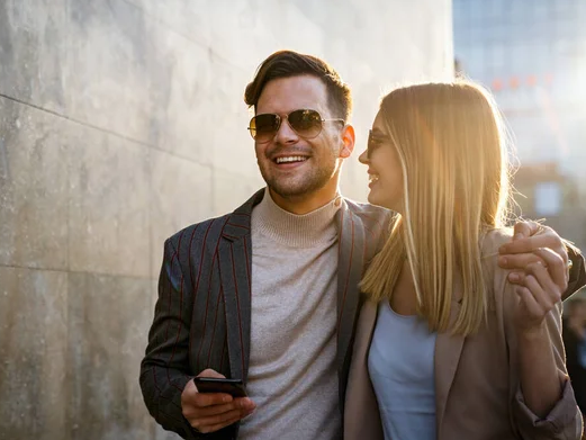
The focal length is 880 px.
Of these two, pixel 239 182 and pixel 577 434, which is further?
pixel 239 182

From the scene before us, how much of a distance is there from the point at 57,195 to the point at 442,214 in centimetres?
276

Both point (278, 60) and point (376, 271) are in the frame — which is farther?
point (278, 60)

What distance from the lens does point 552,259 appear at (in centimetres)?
266

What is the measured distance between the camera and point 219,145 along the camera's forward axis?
7.39 meters

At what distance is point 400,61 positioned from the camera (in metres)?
13.7

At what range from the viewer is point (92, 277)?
547 cm

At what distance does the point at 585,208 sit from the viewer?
4428cm

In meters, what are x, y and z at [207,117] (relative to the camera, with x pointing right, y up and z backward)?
(-0.70, 0.83, -7.15)

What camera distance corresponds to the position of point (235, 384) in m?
3.05

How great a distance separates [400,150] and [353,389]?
897 millimetres

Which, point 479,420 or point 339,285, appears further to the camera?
point 339,285

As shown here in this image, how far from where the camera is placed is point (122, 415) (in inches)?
228

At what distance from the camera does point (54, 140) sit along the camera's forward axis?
16.8 ft

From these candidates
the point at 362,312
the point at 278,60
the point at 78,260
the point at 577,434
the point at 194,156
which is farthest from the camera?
the point at 194,156

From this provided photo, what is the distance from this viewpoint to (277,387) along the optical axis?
3.53 metres

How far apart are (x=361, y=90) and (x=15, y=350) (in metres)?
8.09

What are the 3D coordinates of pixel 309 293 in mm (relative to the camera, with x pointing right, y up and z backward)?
(71, -308, -3706)

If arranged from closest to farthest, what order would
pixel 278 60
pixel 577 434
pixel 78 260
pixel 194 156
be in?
pixel 577 434, pixel 278 60, pixel 78 260, pixel 194 156

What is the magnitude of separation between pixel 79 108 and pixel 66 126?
0.61 ft

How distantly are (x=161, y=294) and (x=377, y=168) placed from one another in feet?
3.59

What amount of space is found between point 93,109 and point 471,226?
126 inches

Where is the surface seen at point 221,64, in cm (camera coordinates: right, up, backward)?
(-61, 132, -747)
